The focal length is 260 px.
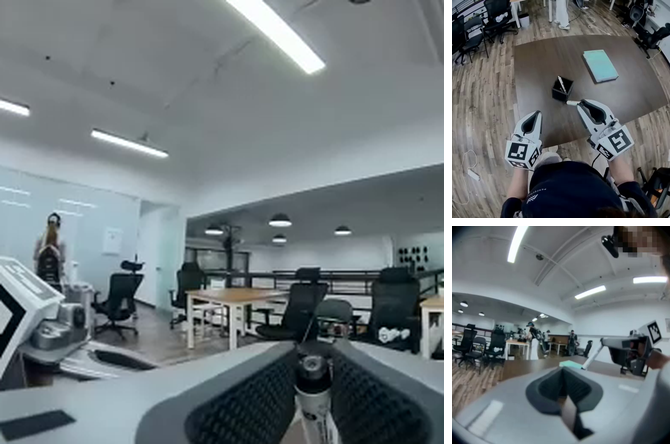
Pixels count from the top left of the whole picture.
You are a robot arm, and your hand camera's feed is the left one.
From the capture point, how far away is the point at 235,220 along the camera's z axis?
5.67m

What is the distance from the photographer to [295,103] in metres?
3.64

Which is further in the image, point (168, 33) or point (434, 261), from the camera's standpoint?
point (434, 261)

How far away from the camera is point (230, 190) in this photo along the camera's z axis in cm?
469.4

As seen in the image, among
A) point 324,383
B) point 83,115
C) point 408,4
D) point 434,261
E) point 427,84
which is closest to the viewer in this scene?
point 324,383

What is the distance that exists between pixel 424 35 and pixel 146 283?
691.4 centimetres

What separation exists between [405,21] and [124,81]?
3890 mm

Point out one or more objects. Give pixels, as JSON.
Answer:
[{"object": "marker", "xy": [314, 427]}]

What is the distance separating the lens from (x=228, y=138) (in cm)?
494.9

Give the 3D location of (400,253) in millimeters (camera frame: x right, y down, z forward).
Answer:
(3354, 641, 4152)

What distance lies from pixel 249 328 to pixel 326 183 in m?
2.54

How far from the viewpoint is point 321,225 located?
485.3 cm

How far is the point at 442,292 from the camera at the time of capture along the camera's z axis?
1847mm

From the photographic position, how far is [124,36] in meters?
2.96

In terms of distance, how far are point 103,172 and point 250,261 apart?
373.3 centimetres

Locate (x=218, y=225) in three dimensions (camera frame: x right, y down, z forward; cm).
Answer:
(-7.9, 7.6, 584.1)

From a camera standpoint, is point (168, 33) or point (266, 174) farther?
point (266, 174)

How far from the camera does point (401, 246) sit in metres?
4.15
